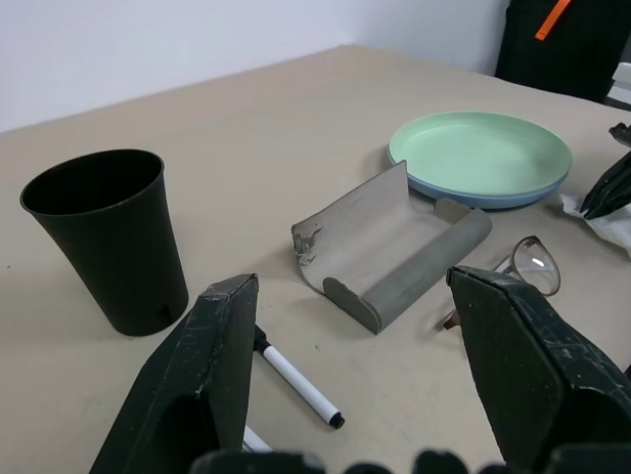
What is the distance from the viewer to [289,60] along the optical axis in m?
0.834

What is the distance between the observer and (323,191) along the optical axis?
0.420 m

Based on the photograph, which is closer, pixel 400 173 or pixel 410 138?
pixel 400 173

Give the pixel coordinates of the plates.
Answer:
(482, 157)

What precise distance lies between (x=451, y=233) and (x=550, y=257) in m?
0.085

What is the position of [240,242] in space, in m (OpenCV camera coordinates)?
(-0.066, 0.005, 0.356)

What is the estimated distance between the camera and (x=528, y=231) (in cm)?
35.7

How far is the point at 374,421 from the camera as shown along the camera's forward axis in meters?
0.230

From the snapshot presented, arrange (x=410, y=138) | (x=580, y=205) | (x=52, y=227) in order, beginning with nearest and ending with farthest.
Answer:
(x=52, y=227)
(x=580, y=205)
(x=410, y=138)

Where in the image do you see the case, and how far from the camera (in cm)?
(390, 257), 33.0 cm

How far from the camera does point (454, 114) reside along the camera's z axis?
51.6cm

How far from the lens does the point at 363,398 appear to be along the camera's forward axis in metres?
0.241

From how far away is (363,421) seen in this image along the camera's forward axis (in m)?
0.230

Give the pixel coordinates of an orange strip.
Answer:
[555, 12]

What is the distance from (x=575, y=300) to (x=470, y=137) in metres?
0.255

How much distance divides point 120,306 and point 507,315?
0.240m

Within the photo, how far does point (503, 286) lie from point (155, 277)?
22.4cm

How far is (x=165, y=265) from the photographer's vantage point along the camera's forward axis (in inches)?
10.30

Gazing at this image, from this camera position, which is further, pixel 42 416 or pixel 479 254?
pixel 479 254

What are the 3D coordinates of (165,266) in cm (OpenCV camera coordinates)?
(-9.8, 1.9, 26.2)
